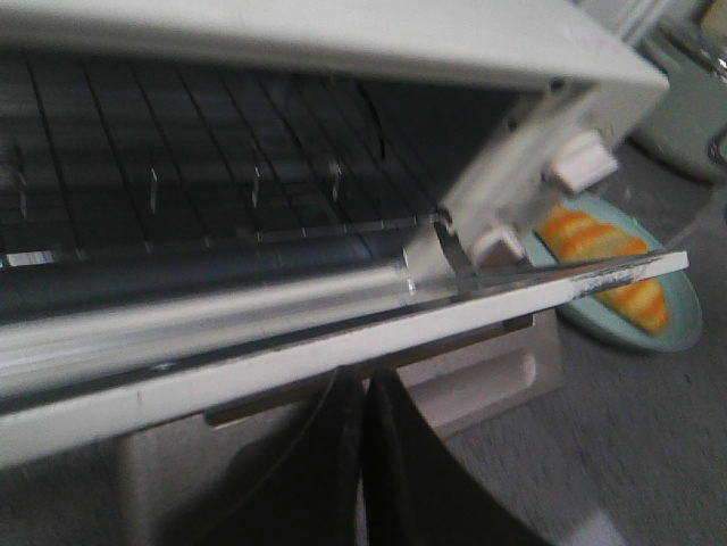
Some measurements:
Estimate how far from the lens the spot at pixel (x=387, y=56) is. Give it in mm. Roughly 176 mm.
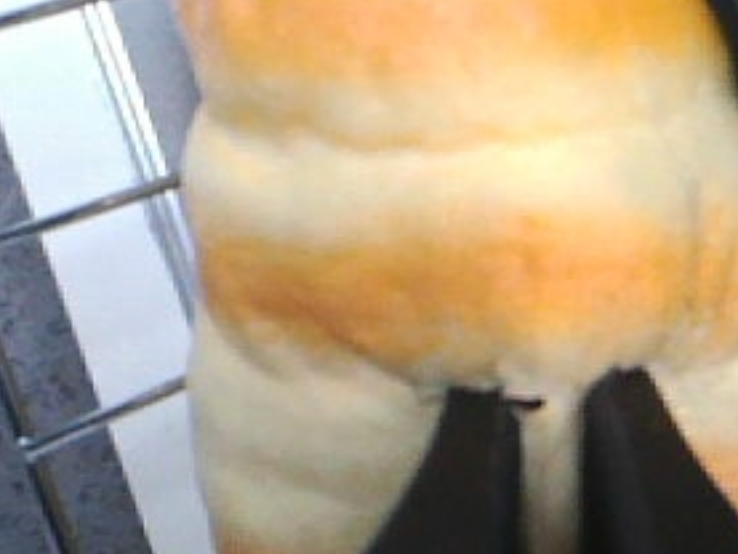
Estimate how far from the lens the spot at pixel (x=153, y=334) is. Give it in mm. Roughly 192 mm.
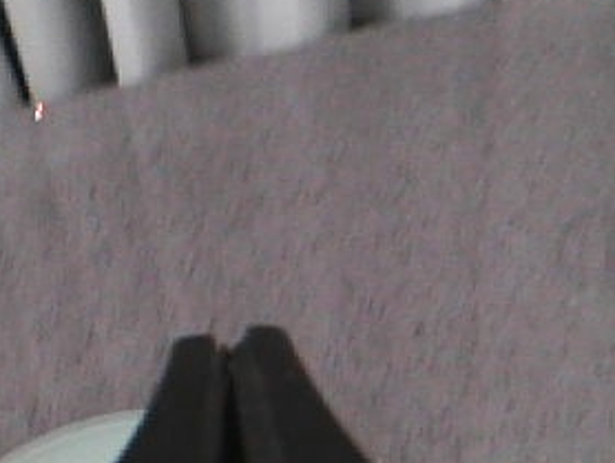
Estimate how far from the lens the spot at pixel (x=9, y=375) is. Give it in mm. Roughly 526 mm.
